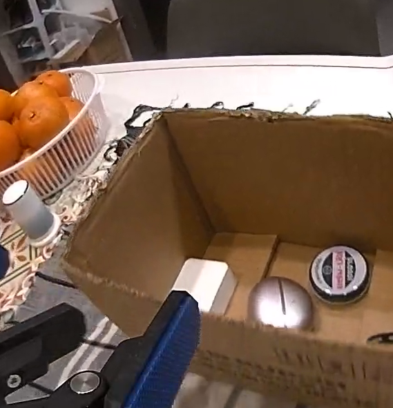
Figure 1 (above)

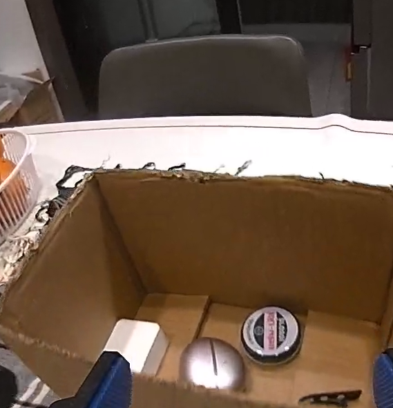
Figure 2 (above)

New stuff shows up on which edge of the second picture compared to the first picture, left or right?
right
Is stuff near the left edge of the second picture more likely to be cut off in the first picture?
no
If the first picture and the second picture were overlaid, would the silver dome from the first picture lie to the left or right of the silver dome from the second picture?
right
